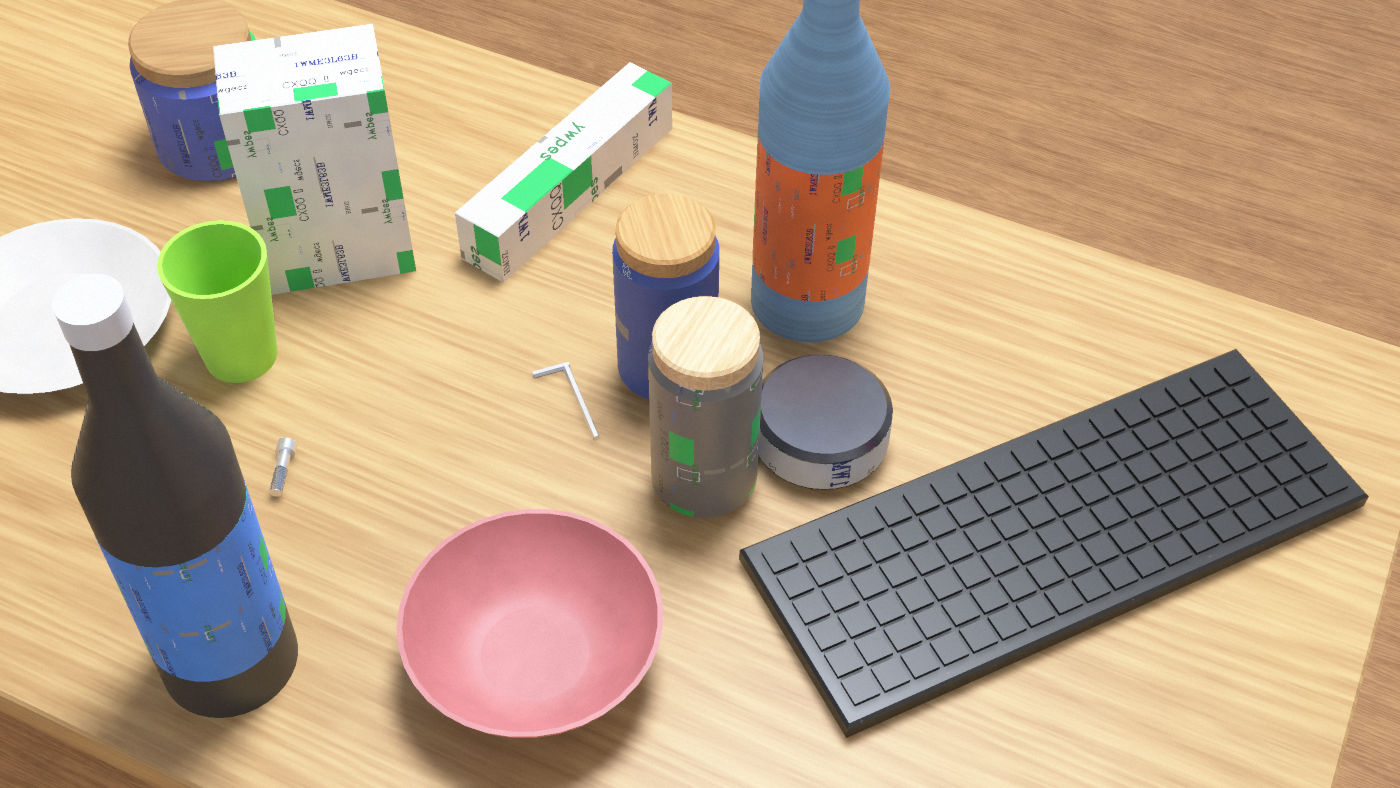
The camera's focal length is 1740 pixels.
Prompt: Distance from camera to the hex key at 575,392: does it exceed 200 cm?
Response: No

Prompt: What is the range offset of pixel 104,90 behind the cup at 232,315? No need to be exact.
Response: 23 cm

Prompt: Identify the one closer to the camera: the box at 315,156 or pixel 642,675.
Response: Pixel 642,675

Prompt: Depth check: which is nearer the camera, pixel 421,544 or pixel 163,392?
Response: Pixel 163,392

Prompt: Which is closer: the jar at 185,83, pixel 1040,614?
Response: Pixel 1040,614

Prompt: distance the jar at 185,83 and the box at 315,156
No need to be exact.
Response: 14 cm

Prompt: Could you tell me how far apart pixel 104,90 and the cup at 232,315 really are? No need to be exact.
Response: 33 cm

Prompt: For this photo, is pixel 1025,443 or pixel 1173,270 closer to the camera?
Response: Pixel 1025,443

